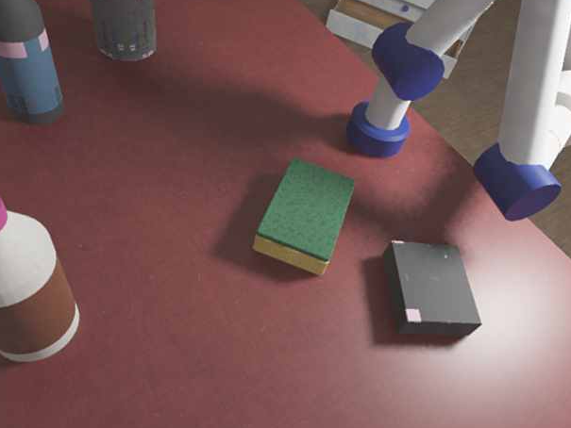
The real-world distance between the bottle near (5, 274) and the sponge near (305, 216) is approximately 10.1 inches.
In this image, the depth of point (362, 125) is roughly 21.4 inches.
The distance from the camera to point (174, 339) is 15.0 inches.
